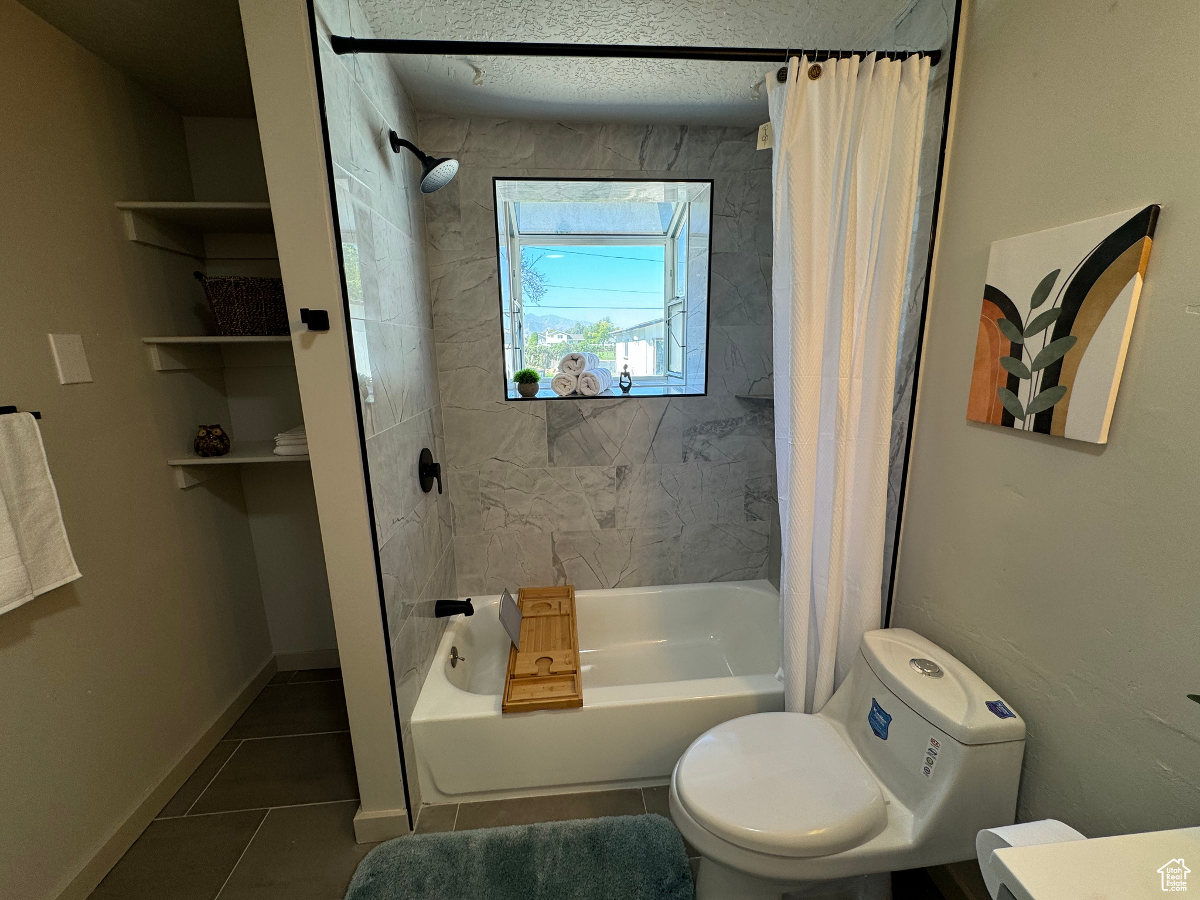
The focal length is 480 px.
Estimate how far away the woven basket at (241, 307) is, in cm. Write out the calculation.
Opposite edges: (194, 272), (289, 334)
True size ≈ 37.0 cm
Size in pixels = √((289 − 194)² + (334 − 272)²) = 113 px
Depth = focal length × true size / size in pixels = 480 × 37.0 / 113 = 157.2 cm
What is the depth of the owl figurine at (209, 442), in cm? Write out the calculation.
Opposite edges: (193, 441), (230, 441)
True size ≈ 12.9 cm
Size in pixels = 230 − 193 = 37 px
Depth = focal length × true size / size in pixels = 480 × 12.9 / 37 = 167.4 cm
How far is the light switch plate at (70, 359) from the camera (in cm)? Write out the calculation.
Opposite edges: (64, 334), (76, 383)
True size ≈ 13.7 cm
Size in pixels = √((76 − 64)² + (383 − 334)²) = 50 px
Depth = focal length × true size / size in pixels = 480 × 13.7 / 50 = 131.5 cm
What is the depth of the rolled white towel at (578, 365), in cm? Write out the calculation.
Opposite edges: (559, 364), (599, 364)
True size ≈ 18.4 cm
Size in pixels = 599 − 559 = 40 px
Depth = focal length × true size / size in pixels = 480 × 18.4 / 40 = 220.8 cm
